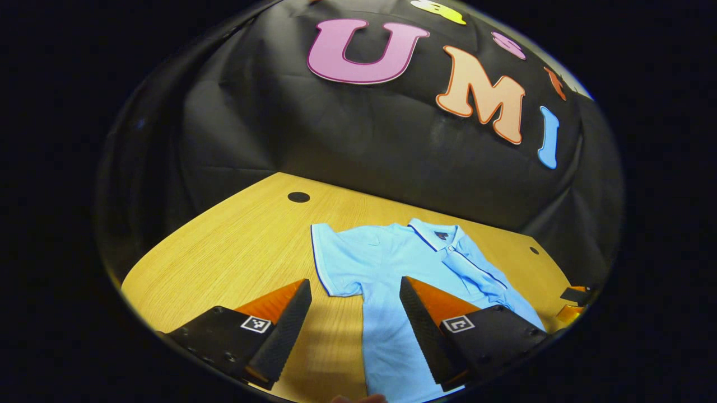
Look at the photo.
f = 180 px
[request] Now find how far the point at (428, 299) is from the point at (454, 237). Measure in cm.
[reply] About 34.7 cm.
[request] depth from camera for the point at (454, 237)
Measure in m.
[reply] About 0.392 m.
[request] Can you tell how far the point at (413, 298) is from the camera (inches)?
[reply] About 4.4 in.
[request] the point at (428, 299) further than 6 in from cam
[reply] No.
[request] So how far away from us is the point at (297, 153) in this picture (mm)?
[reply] About 466 mm.
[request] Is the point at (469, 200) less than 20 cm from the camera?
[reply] No.
